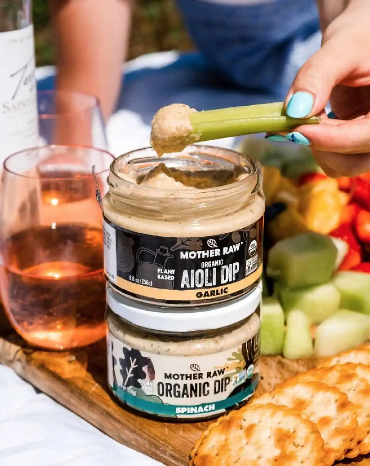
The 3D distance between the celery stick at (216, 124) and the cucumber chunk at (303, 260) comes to 132 millimeters.
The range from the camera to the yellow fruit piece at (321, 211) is 738 millimeters.
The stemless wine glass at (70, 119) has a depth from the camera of 750 millimeters.
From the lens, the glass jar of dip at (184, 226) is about 566 millimeters away.
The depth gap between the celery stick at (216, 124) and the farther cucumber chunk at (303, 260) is 87 millimeters.
